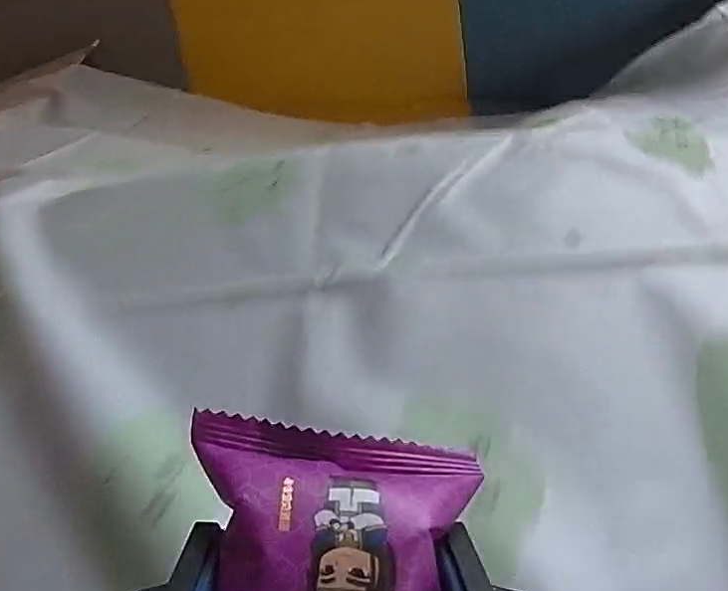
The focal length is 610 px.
Prompt: Next: depth of the spot at <129, 427> minus depth of the purple snack pack at pixel <342, 577>. Roughly is fine. Reply in plain English.
Response: 0.10 m.

Prompt: What's nearer the camera in this picture, the spot at <40, 40> or the spot at <714, 90>? Reply in plain English.
Response: Looks like the spot at <714, 90>.

Prompt: depth of the spot at <708, 55>
Roughly is fine. Reply in plain English.
Response: It's roughly 0.60 m from the lens.

Prompt: What's the distance to the spot at <486, 294> from the camera position? Roughly is fine. Reply in plain English.
Response: Somewhere near 0.22 m.

Prompt: Looking at this photo, what's the depth of the spot at <156, 354>? Roughly is fine. Reply in plain English.
Response: 0.22 m or so.

Prompt: How far does the spot at <235, 385> lie from the point of view of this shot? Roughly is fine. Reply in plain English.
Response: It's 0.20 m away.

Prompt: How far is the spot at <40, 40> from the purple snack pack at pixel <342, 577>? Roughly is fine. Reply in plain English.
Response: Roughly 0.96 m in a straight line.

